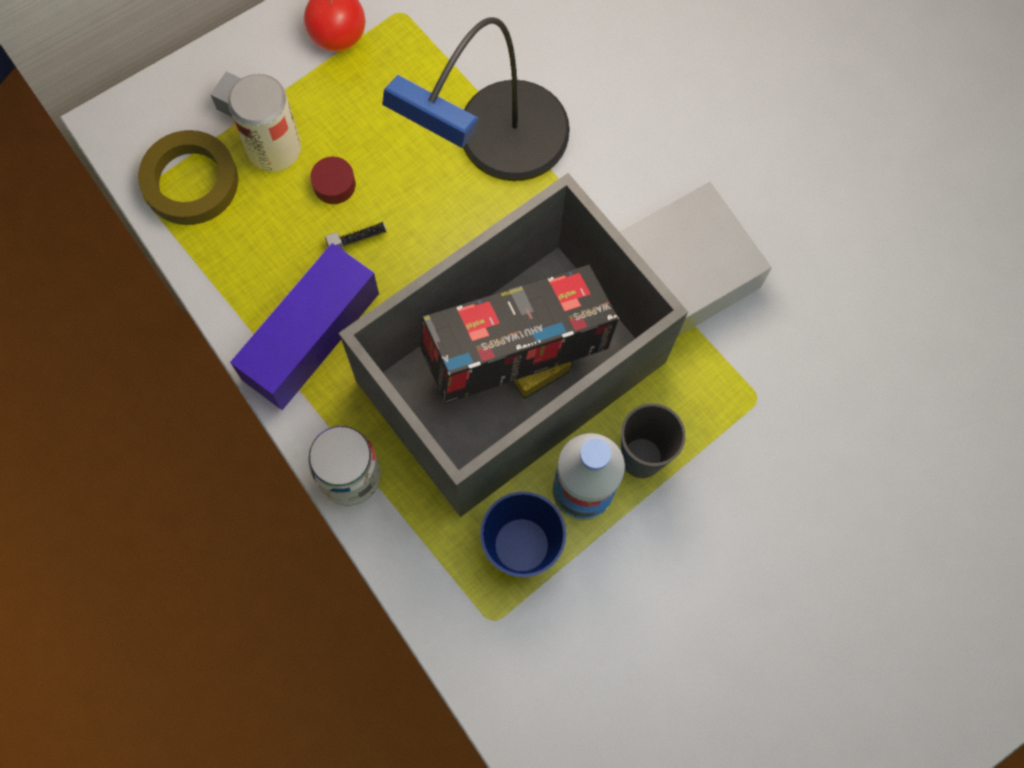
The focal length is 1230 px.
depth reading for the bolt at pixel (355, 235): 1.5 m.
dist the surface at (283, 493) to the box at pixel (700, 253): 1.1 m.
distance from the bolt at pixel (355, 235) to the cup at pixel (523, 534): 0.4 m.
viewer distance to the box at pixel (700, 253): 1.4 m.
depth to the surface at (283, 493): 2.2 m.
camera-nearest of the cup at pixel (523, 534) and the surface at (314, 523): The cup at pixel (523, 534).
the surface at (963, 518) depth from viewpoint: 1.4 m.
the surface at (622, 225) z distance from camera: 1.5 m.
